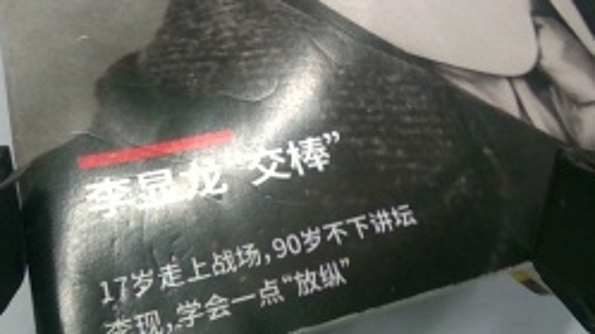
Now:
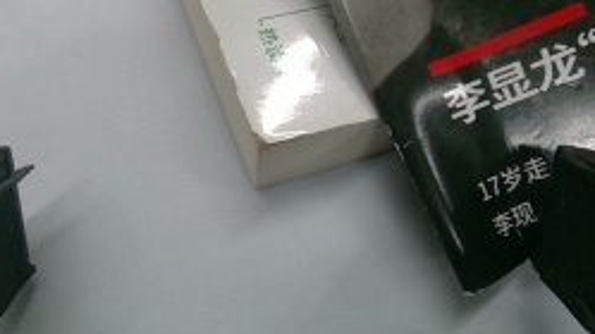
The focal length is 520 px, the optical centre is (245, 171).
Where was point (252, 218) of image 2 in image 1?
out of view
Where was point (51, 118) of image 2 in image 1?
out of view
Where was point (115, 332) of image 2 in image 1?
out of view
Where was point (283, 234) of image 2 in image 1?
out of view
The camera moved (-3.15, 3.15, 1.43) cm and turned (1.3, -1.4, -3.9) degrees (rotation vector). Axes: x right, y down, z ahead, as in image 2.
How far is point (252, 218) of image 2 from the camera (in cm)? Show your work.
Same point in image 1: out of view, so can't triangulate
Depth by eye ≈ 10.4 cm
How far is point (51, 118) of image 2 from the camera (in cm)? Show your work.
Same point in image 1: out of view, so can't triangulate
Depth by eye ≈ 11.1 cm
